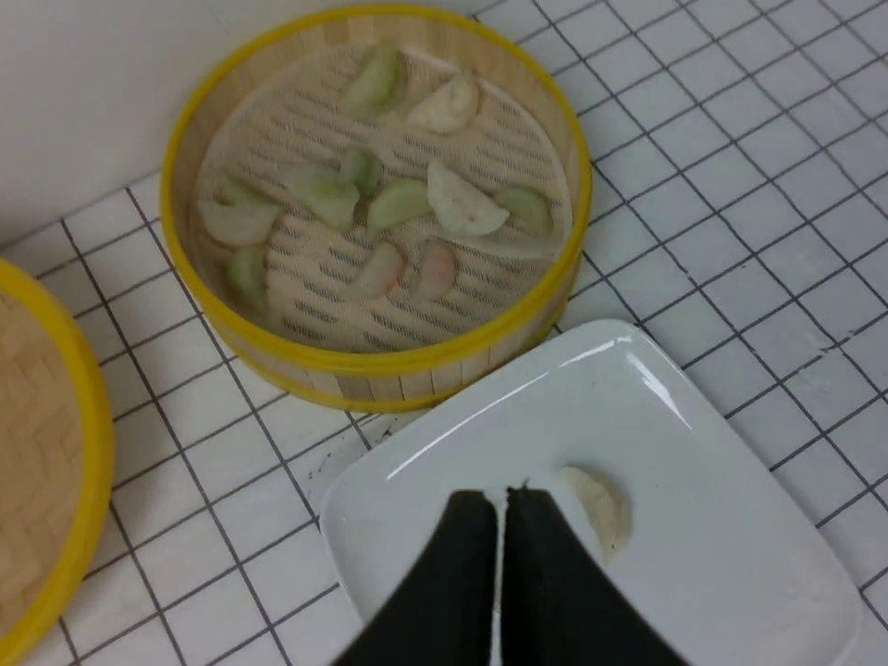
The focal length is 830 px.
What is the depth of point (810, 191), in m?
0.594
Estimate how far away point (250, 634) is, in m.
0.458
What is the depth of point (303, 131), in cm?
56.1
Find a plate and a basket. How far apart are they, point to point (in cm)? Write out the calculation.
Plate: pixel (725, 570), depth ≈ 47.4 cm
Basket: pixel (380, 354), depth ≈ 45.9 cm
Gap across the image ≈ 22.9 cm
Depth gap = 47.4 - 45.9 = 1.5 cm
Total distance = √(gap across the image² + depth gap²) = √(22.9² + 1.5²) = 22.9 cm
